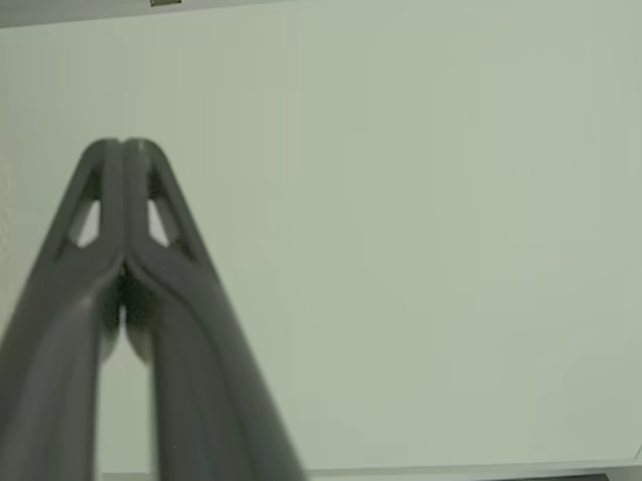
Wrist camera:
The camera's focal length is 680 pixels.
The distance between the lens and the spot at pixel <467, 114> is 88.6 centimeters.
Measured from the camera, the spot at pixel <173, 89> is 78.2 centimeters away.
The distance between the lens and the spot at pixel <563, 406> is 131.0 centimeters.
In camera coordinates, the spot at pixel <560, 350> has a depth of 121.5 centimeters.
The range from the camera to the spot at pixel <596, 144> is 95.2 centimeters.
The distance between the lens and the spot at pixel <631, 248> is 108.6 centimeters.
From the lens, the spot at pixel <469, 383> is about 124.5 centimeters away.
